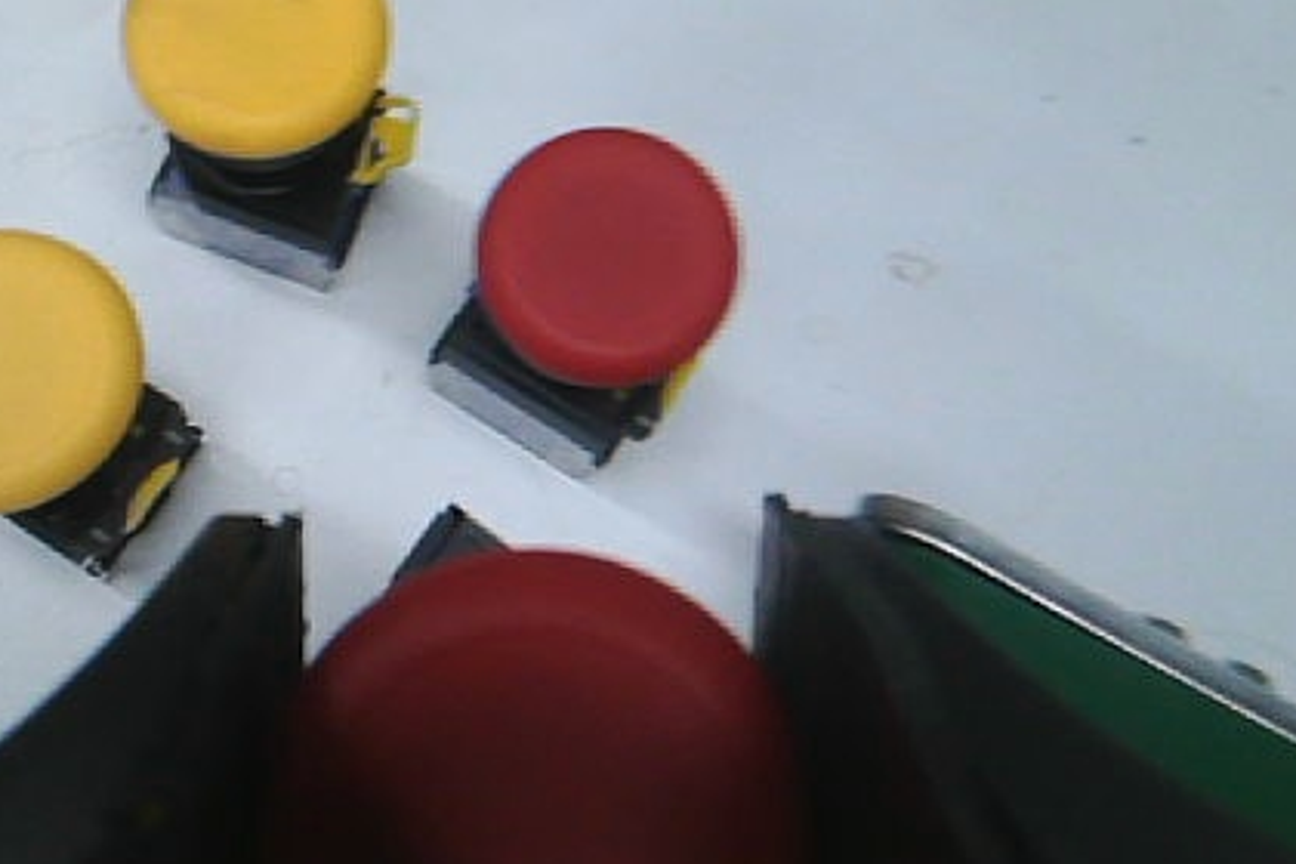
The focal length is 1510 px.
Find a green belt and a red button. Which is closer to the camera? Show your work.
Green belt: at (1263, 785), depth ~ 20.5 cm
Red button: at (538, 806), depth ~ 10.2 cm
Comparison: 10.2 < 20.5
Closer to the camera: red button
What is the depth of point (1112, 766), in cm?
8.5
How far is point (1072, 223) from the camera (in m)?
0.304
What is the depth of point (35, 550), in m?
0.264
